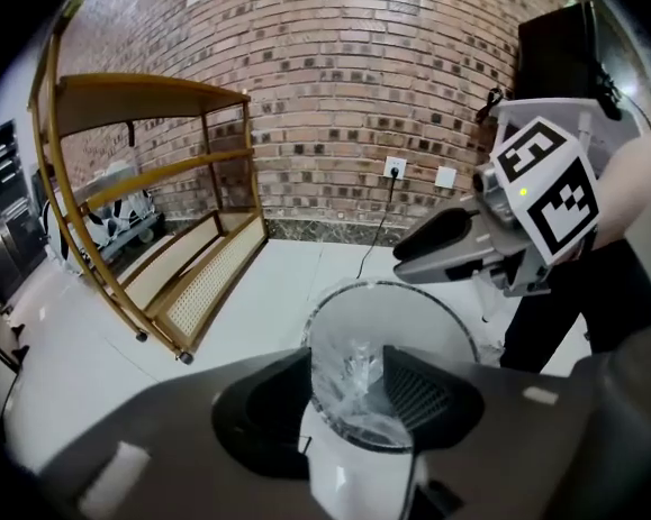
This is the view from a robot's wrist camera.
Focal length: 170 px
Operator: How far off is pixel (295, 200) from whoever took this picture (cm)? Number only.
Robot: 79.4
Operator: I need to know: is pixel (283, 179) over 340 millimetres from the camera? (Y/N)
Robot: Y.
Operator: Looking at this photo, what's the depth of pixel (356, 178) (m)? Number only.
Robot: 0.694
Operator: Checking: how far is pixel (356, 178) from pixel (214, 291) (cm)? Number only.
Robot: 70.0
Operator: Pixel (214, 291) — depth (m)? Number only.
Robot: 0.499
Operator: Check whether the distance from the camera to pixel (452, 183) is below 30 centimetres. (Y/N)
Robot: N.
